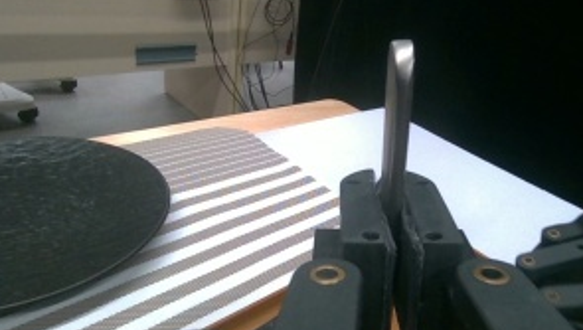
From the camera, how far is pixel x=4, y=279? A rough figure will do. It's about 28 centimeters away.
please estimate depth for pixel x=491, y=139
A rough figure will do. It's about 122 centimeters away.
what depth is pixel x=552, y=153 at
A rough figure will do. The camera is 106 centimeters from pixel x=552, y=153.
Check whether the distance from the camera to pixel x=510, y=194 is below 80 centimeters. yes
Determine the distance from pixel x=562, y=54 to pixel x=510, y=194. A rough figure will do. Approximately 75 centimeters.
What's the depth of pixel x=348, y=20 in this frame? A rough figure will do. It's about 146 centimeters away.
